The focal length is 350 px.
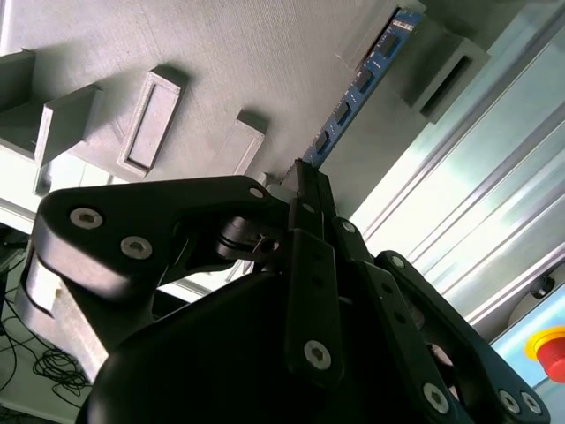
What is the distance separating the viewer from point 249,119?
0.19 m

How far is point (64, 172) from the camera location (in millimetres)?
220

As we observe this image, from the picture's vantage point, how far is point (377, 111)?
18.4 centimetres

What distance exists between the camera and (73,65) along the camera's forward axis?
17.7 cm

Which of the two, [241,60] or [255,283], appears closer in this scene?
[255,283]

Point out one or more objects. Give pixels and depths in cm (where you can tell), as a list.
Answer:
- ram (353, 87): 15.4 cm
- raised tray block (433, 63): 16.0 cm
- red button (552, 349)

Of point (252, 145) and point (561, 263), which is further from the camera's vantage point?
point (561, 263)

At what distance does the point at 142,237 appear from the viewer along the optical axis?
0.08 meters

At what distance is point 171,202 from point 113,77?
12.6 centimetres

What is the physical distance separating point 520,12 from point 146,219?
0.19 meters

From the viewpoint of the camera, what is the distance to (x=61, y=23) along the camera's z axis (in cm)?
16.7

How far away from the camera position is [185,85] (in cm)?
18.0

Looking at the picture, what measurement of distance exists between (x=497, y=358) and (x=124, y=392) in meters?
0.09

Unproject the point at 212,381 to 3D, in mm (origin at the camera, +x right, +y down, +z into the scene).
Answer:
(-12, 29, 58)

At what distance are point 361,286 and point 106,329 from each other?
6.1 centimetres

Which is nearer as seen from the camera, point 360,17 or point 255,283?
point 255,283

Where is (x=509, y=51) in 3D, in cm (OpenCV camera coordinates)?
(11.3, -7.8, 17.1)

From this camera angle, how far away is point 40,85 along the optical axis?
0.18 m
